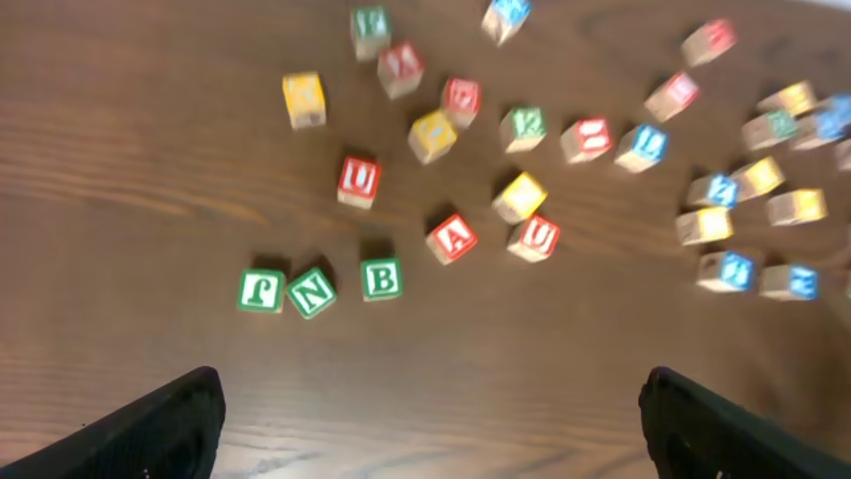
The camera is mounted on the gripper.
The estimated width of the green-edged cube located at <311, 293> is 3 centimetres.
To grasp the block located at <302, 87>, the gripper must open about 3 centimetres.
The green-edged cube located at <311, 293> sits 33 centimetres from the camera.
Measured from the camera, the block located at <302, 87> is 35 centimetres away.
